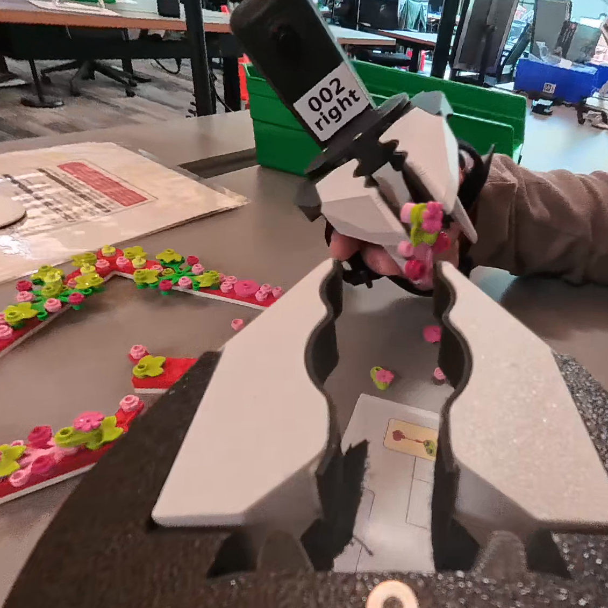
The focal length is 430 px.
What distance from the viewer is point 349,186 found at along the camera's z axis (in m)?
0.18

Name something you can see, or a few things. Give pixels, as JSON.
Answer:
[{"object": "green bin", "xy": [485, 114]}]

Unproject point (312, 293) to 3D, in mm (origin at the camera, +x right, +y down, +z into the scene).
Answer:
(3, -3, 115)

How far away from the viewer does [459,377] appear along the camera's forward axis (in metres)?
0.10

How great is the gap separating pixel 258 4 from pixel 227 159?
315mm

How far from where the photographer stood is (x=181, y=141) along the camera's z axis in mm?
571

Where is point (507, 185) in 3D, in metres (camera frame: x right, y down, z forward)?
(0.149, -0.087, 0.293)

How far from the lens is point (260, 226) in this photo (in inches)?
15.62

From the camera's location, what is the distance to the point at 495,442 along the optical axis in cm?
6.9

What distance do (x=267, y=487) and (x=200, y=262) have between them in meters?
0.29

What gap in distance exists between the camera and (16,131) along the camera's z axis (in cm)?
295.0

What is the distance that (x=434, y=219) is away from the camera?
0.428 ft

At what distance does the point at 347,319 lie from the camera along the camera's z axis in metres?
0.29

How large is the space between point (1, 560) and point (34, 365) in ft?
0.33
